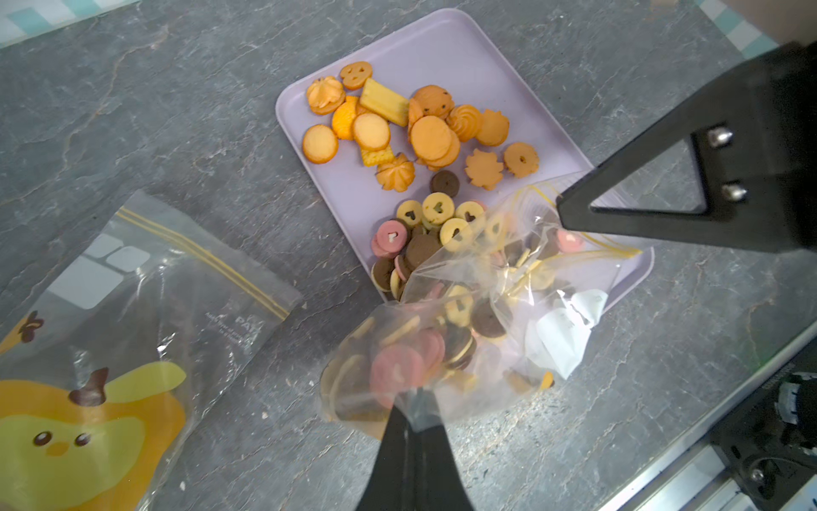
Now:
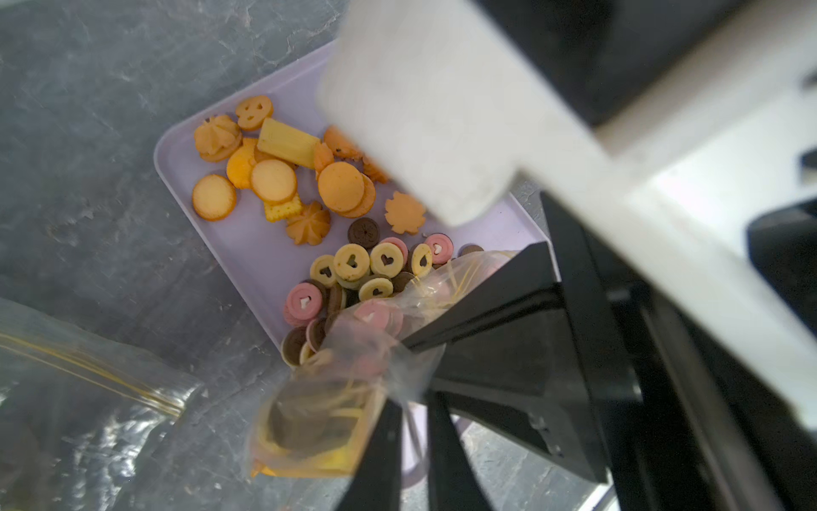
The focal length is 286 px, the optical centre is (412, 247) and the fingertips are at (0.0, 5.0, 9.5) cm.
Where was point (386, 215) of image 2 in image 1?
[466, 169]
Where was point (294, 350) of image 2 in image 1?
[383, 277]
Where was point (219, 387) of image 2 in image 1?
[315, 302]
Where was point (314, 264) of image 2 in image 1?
[401, 207]
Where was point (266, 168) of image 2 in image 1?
[367, 120]
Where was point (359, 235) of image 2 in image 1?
[441, 186]
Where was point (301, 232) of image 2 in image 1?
[389, 179]
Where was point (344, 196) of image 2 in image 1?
[433, 146]
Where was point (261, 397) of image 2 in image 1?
[349, 315]
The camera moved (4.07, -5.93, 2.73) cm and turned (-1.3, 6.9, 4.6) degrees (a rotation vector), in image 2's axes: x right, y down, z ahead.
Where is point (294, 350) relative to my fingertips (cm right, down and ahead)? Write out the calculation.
Match in image 1: (383, 277)
Lens distortion: small
Corrected for the turn = (383, 277) rotated by (1.3, -6.9, -4.6) degrees = (350, 275)
Shift in y = 275 - 350 = -75 px
Pixels from centre = 275 - 247 = 28 px
Depth = (focal length * move down - pixels from centre * move ahead) / shift = (286 * (-5.93) - 28 * 2.73) / (-75) = (-1695.98 - 76.44) / (-75) = -1772.42 / (-75) = 23.6 cm
Right of the camera ≈ -9.8 cm
Down from the camera ≈ 8.0 cm
Offset = (right, down, depth) - fingertips = (-9.8, 8.0, 23.6) - (0.0, 5.0, 9.5) = (-9.8, 3.0, 14.1) cm
Would the fingertips close on that exact spot? no
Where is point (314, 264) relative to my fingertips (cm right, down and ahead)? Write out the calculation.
Match in image 1: (401, 207)
Lens distortion: small, but non-square pixels can throw off triangulation
Depth ≈ 27.1 cm
Right of the camera = (x - centre x) * depth / focal length = (314 - 412) * 27.1 / 286 = -9.3 cm
Down from the camera = (y - centre y) * depth / focal length = (264 - 247) * 27.1 / 286 = 1.6 cm
Offset = (right, down, depth) - fingertips = (-9.3, 1.6, 27.1) - (0.0, 5.0, 9.5) = (-9.3, -3.4, 17.6) cm
Would the fingertips close on that exact spot? no
